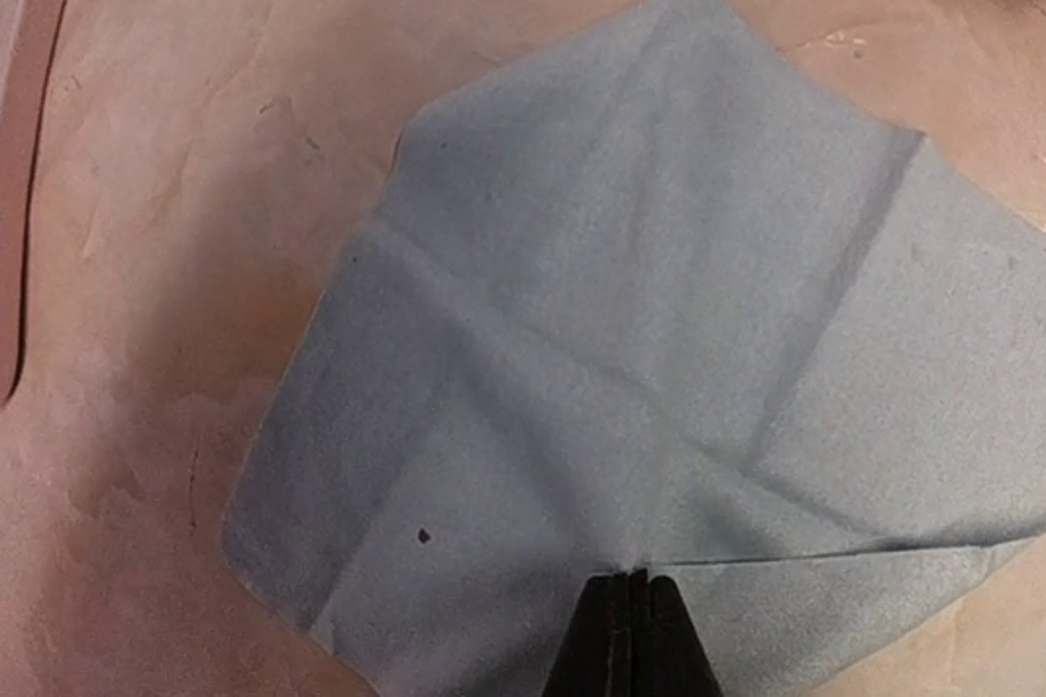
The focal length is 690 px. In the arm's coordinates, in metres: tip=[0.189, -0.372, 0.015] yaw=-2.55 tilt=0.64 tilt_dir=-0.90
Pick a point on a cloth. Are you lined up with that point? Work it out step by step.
Cloth: at (681, 317)
Where the gripper would land, going straight down: (631, 587)
Offset right in the picture: about 0.009 m
Offset up in the picture: about 0.044 m
Picture right, in the arm's axes = (cos(yaw), sin(yaw)) = (cos(-2.55), sin(-2.55)) = (-0.830, -0.558)
Picture up, in the arm's axes = (-sin(yaw), cos(yaw)) = (0.558, -0.830)
Move = offset right * picture right + offset up * picture up = 0.009 * (-0.830, -0.558) + 0.044 * (0.558, -0.830) = (0.017, -0.042) m
Target = tip + move = (0.189, -0.372) + (0.017, -0.042) = (0.206, -0.414) m
Distance to move = sqrt(0.017^2 + (-0.042)^2) = 0.045 m
Lined up (within 0.02 m)? 0.045 >= 0.02, so no
